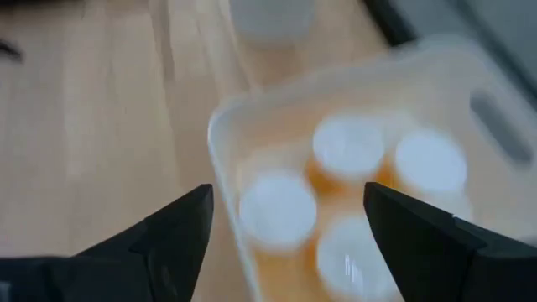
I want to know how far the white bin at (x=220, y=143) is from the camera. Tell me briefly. Roughly 24.2 centimetres.
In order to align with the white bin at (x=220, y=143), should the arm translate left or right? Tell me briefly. Hmm, left.
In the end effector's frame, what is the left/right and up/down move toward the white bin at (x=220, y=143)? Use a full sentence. It's 5.2 centimetres to the left and 2.3 centimetres down in the gripper's frame.
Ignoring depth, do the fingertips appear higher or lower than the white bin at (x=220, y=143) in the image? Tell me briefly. The fingertips are lower in the image.
